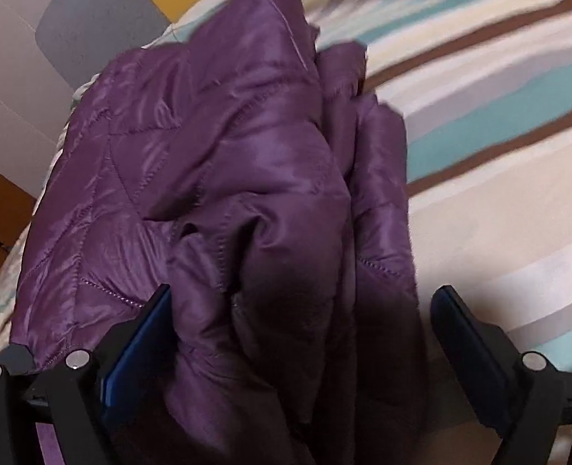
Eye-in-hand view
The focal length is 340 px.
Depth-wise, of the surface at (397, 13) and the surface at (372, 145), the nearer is the surface at (372, 145).
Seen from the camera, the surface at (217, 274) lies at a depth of 101 millimeters.
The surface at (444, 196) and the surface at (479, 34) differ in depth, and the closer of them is the surface at (444, 196).
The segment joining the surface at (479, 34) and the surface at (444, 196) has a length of 120 millimeters.
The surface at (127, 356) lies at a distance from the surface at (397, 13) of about 266 millimeters.
